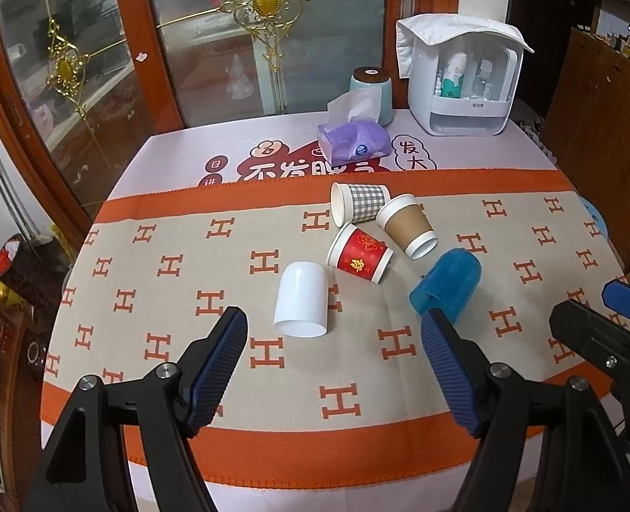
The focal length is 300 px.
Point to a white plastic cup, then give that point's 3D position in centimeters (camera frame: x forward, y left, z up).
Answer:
[301, 299], at (38.5, 1.8, -5.7)

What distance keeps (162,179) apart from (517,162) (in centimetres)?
91.4

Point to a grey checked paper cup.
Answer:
(360, 202)

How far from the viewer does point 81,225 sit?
113.6cm

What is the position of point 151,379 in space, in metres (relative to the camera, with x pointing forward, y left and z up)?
(0.075, 0.050, -0.039)

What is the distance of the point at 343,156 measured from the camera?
0.601 metres

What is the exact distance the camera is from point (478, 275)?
1.284 feet

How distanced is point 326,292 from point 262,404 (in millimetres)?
181

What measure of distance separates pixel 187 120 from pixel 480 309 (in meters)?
0.940

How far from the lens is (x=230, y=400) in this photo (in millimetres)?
362

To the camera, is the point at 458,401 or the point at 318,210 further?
the point at 318,210

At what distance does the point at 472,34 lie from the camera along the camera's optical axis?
0.461 meters

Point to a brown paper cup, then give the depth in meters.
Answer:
(406, 226), 0.444 meters

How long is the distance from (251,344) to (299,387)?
0.093 meters

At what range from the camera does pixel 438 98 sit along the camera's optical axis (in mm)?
577

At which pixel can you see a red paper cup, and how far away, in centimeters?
(360, 258), 41.8 centimeters

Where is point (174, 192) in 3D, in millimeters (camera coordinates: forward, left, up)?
(619, 326, 139)

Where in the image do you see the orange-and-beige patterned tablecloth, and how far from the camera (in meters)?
(151,236), 0.546 meters

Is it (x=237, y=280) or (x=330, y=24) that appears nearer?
(x=237, y=280)

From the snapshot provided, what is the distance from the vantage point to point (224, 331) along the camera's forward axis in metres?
0.105

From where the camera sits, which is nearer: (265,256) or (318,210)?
(265,256)

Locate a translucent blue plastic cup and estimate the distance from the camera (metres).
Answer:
(447, 286), 0.372 metres

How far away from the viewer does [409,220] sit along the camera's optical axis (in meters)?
0.445
